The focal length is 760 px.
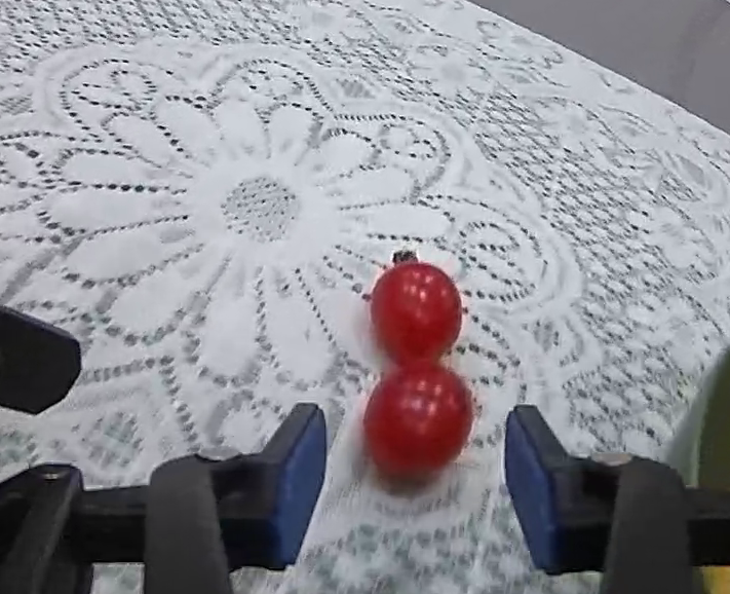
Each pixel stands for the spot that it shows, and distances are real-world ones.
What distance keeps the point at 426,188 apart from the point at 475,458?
133 mm

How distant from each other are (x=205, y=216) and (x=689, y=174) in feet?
0.967

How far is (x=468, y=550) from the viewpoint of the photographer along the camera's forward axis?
207 millimetres

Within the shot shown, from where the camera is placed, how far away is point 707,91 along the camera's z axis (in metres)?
1.439

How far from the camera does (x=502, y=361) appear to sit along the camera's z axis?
26.4cm

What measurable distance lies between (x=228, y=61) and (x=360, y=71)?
2.75 inches

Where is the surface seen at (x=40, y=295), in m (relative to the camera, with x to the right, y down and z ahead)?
(-0.099, 0.001, 0.222)

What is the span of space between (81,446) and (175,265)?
0.076 metres

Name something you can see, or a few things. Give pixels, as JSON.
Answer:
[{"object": "lace tablecloth", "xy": [186, 124]}]

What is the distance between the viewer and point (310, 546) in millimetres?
195

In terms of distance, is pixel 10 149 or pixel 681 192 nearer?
pixel 10 149

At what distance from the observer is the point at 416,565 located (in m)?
0.200

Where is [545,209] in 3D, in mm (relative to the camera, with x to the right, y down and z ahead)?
(82, -40, 344)

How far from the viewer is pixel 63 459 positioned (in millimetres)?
188

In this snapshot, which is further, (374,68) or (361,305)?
(374,68)

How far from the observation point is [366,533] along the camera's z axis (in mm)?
202

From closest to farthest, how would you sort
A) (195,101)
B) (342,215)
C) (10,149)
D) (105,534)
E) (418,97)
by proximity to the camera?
(105,534) → (10,149) → (342,215) → (195,101) → (418,97)

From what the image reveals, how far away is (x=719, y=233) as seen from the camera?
382 millimetres
